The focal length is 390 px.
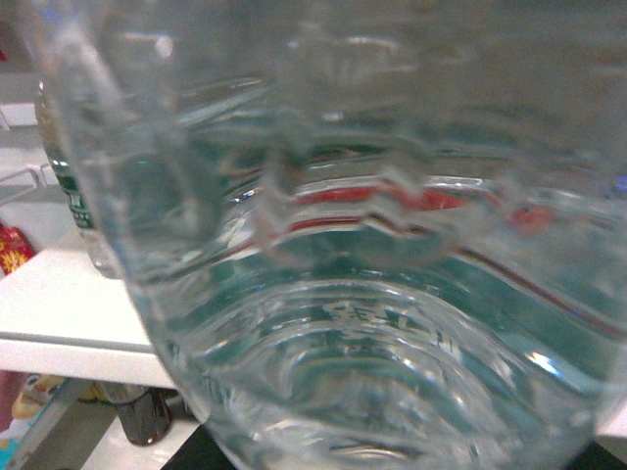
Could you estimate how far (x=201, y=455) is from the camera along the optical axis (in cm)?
7.6

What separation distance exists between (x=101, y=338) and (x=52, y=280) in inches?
5.58

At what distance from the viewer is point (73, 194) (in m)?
0.354

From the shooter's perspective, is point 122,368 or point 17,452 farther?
point 17,452

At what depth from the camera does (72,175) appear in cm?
33.5

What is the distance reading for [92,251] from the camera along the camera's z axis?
39.7cm

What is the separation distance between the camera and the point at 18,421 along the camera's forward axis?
520 mm

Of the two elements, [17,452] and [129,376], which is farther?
[17,452]

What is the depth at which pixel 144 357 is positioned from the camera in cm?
31.9

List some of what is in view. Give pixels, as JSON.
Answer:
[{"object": "water bottle", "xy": [333, 274]}]

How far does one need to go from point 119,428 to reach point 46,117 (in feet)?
1.613

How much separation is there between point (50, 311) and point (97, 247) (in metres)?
0.074

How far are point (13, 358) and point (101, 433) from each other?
32.4 cm

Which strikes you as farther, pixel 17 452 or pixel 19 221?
pixel 19 221

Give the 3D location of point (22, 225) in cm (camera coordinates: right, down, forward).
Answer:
(-56.8, -3.7, 73.6)

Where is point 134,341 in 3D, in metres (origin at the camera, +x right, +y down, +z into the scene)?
(-0.157, 0.081, 0.327)

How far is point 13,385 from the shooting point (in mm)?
557

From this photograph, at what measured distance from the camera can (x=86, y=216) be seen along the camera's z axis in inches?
14.51
